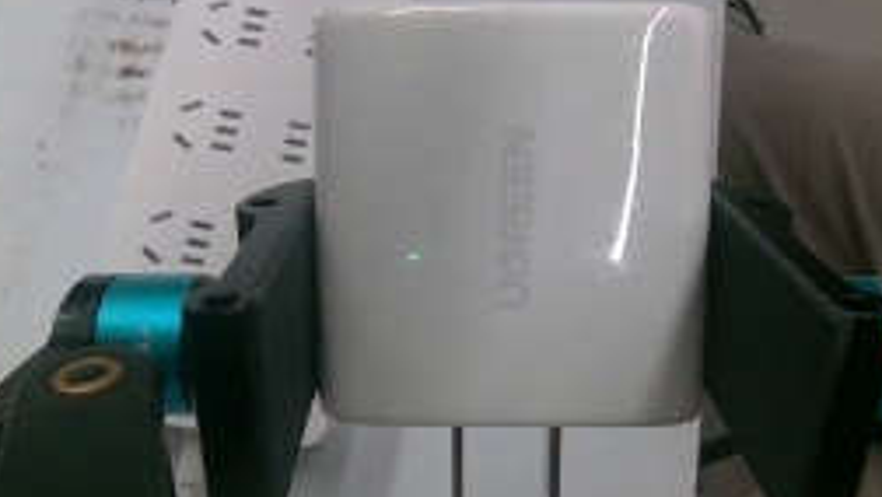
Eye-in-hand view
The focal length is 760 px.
the white UGREEN wall charger grasp width: 4.8 cm
camera depth of the white UGREEN wall charger: 9.2 cm
